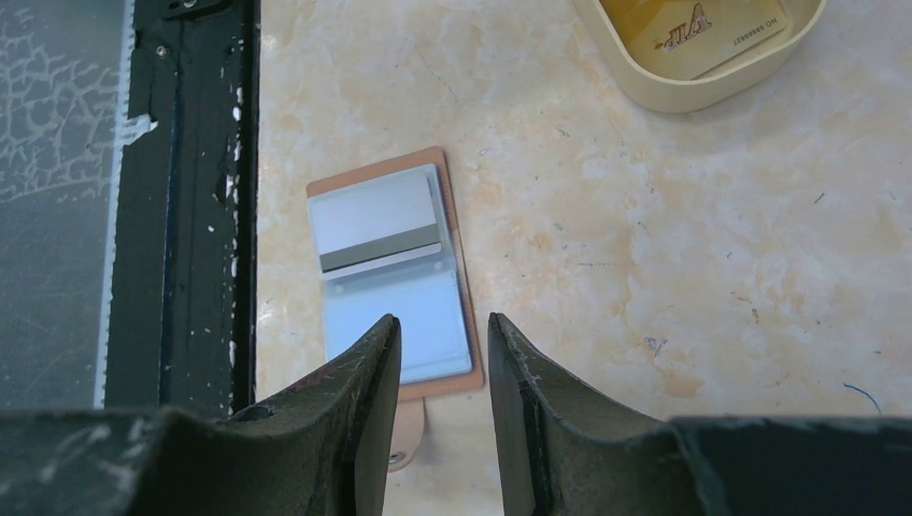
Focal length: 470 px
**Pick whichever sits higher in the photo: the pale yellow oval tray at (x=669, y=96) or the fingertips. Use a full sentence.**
The pale yellow oval tray at (x=669, y=96) is higher in the photo.

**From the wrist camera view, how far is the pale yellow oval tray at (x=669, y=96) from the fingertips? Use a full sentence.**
The Euclidean distance from the gripper fingertips to the pale yellow oval tray at (x=669, y=96) is 19.7 centimetres.

